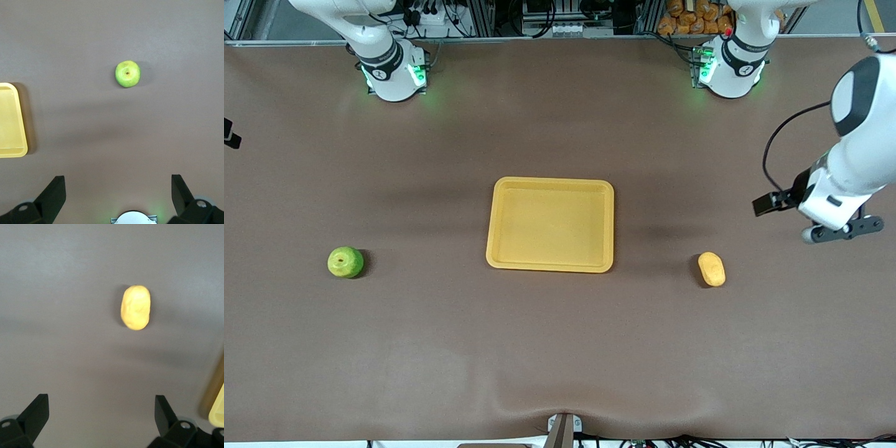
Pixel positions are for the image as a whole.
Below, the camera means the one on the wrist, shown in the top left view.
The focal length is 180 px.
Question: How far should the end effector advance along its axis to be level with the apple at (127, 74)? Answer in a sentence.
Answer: Along where the gripper points, the separation between its tips and the apple at (127, 74) is 38.5 centimeters.

